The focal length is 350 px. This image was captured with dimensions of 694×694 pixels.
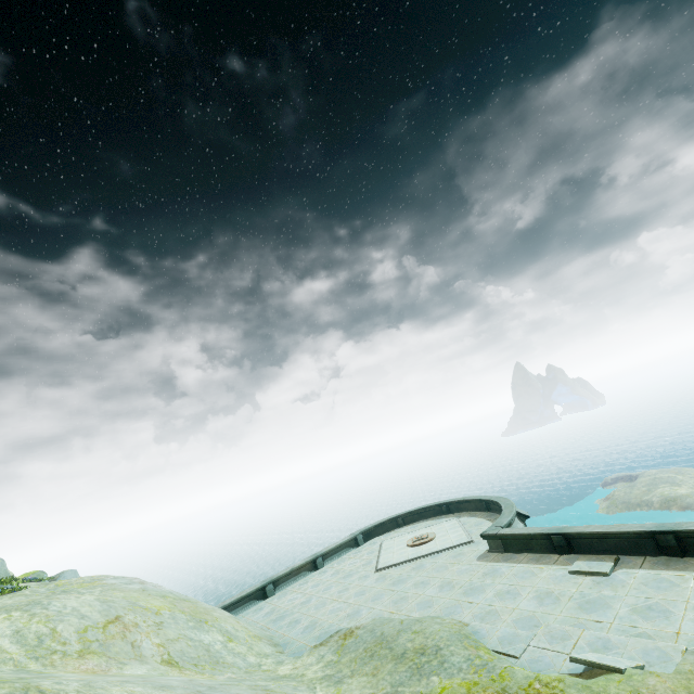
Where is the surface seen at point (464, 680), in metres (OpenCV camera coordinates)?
(2.91, 8.24, 8.57)

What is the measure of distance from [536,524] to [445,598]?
1864 inches

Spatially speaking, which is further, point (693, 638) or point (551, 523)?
point (551, 523)

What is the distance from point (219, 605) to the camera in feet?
64.8

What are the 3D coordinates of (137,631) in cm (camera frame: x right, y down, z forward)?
(-700, 950, 1158)

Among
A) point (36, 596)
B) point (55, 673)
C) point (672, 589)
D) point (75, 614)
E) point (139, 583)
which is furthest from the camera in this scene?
point (139, 583)

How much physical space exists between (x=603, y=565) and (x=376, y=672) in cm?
880

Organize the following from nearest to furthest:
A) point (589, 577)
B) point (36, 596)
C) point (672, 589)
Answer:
point (672, 589)
point (589, 577)
point (36, 596)

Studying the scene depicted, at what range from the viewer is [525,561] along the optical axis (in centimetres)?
1498

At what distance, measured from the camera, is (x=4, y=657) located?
348 inches

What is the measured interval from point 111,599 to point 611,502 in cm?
5525

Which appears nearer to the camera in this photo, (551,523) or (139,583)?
(139,583)

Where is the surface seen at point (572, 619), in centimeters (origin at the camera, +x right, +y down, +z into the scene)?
(672, 815, 1037)

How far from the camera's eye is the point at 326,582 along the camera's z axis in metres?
20.4

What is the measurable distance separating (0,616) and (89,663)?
3545 mm

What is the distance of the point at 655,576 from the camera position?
11.1m

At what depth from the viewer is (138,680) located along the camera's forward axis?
8.22 metres

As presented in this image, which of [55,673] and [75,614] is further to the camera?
[75,614]

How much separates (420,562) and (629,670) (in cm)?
1253

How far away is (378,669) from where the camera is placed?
33.3ft

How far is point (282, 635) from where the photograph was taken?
50.9 ft

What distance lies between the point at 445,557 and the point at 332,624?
262 inches

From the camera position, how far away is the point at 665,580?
10727 mm
